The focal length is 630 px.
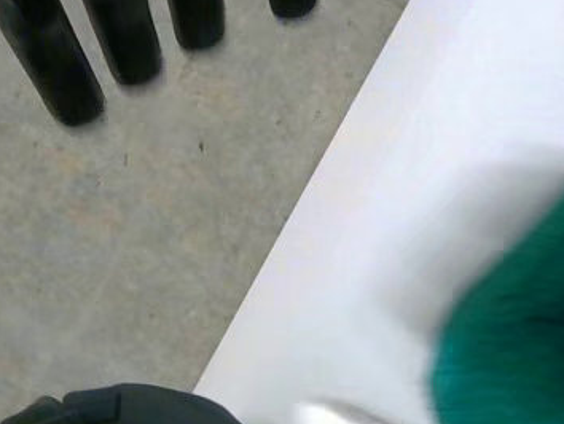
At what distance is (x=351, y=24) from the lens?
22.24 inches

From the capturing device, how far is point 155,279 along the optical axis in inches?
22.22

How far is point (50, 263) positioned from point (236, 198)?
6.74 inches

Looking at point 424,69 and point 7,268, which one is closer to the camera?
point 424,69

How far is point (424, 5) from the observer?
1.682 ft

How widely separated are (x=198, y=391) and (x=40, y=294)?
0.536 feet

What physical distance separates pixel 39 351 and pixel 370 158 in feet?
1.11

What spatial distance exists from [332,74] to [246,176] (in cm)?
12.0

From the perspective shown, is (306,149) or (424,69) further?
(306,149)

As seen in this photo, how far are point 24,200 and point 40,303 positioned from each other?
9.2cm

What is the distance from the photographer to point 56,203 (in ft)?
1.77

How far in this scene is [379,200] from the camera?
0.40 meters

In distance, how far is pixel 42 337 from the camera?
1.816 ft

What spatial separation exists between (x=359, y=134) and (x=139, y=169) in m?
0.19

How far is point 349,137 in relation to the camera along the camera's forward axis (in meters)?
0.53

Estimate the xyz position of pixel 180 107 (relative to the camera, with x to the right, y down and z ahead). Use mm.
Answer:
(-88, -90, 548)

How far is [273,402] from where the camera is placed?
0.41 meters

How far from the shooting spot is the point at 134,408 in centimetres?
29.5

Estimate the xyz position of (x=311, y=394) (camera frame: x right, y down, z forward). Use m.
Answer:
(0.018, 0.109, 0.369)

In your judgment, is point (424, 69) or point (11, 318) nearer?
point (424, 69)

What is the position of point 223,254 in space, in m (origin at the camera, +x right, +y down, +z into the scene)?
(-0.053, 0.039, 0.573)
